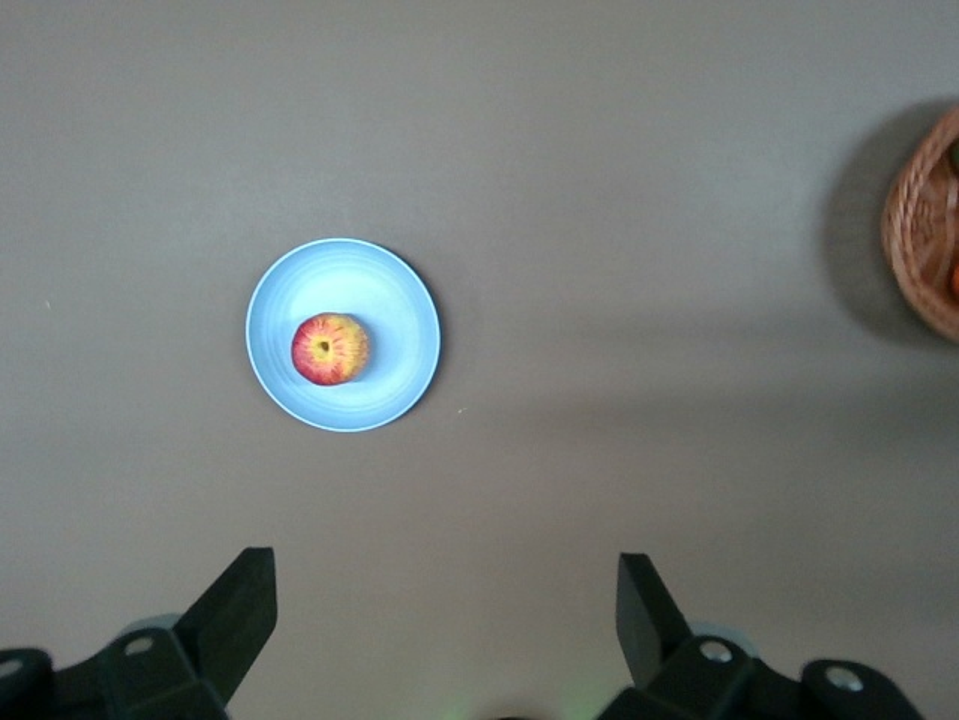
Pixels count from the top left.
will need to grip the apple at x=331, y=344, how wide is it 2.9 in
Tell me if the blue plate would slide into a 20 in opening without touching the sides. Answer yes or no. Yes
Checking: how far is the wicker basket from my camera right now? 22.6 in
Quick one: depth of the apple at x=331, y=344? 21.9 in
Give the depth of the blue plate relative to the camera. 23.7 in
